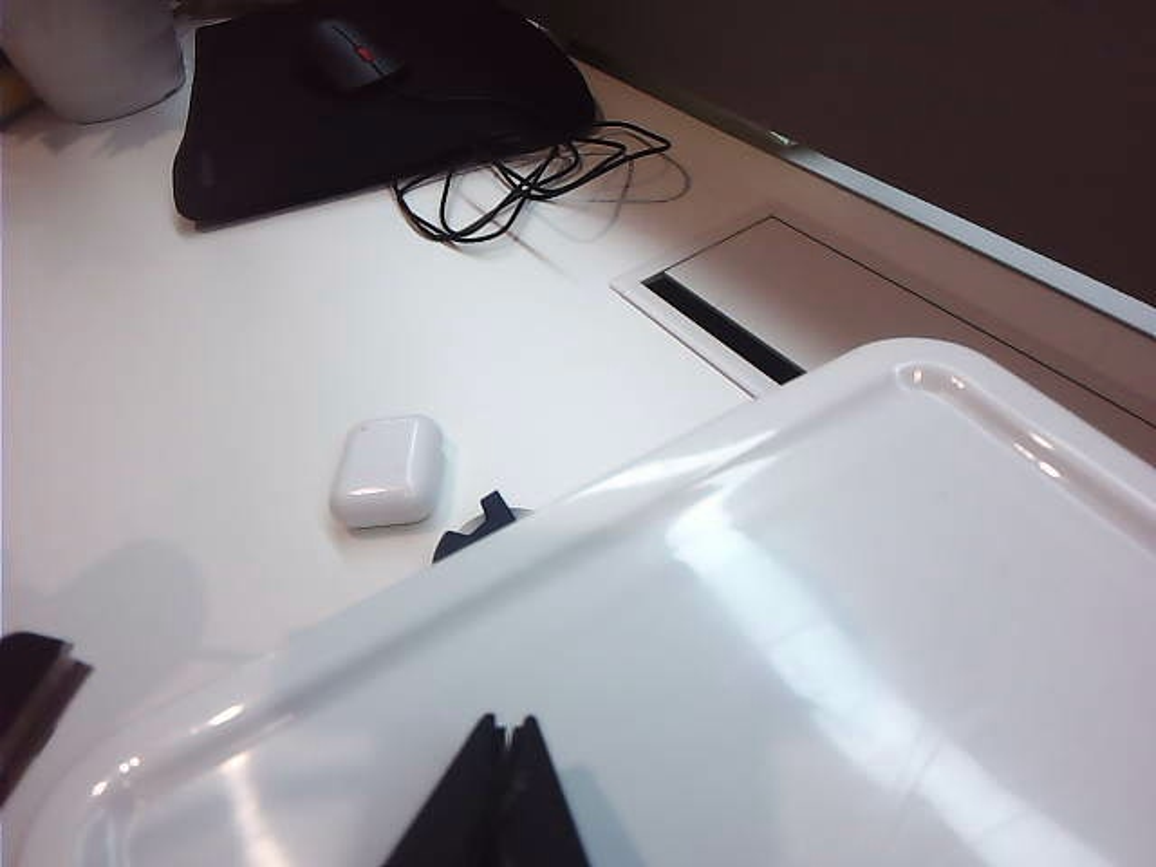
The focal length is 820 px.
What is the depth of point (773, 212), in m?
0.47
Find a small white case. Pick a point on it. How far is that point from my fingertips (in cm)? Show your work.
Where the fingertips would meet: at (511, 750), depth ≈ 9.6 cm
Small white case: at (387, 483), depth ≈ 34.0 cm
Forward = object depth - fingertip depth = 34.0 - 9.6 = 24.4 cm
Right of the fingertips ≈ -7.4 cm
Down from the fingertips ≈ -1.6 cm
Total distance = sqrt(forward^2 + right^2 + down^2) = sqrt(24.4^2 + (-7.4)^2 + (-1.6)^2) = 25.5 cm
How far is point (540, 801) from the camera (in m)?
0.08
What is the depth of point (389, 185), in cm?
55.4
